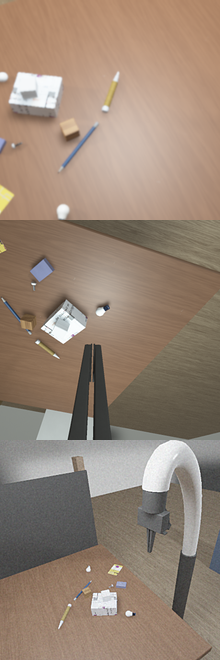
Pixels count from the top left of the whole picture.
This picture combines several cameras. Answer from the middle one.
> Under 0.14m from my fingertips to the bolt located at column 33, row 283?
no
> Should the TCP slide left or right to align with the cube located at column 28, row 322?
left
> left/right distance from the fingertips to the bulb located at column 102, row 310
right by 0.019m
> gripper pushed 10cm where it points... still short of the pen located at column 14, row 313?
yes
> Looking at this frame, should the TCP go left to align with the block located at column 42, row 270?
yes
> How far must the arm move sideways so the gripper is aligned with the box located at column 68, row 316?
left by 0.073m
